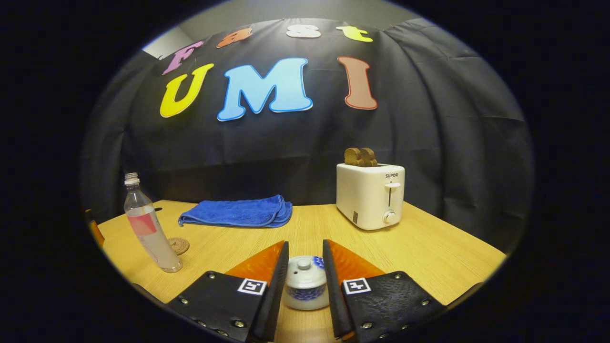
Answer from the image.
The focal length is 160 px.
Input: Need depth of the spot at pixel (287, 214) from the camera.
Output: 43.3 cm
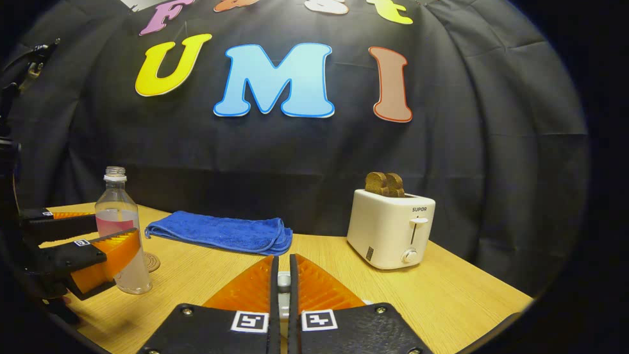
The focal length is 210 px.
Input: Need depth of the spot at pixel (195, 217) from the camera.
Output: 50.9 cm
